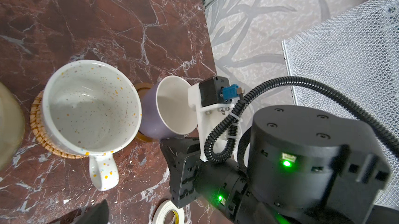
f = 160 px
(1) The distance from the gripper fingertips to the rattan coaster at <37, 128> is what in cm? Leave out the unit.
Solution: 21
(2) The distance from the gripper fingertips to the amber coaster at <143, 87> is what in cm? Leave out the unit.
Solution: 25
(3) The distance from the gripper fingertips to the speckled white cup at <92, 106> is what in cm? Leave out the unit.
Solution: 20
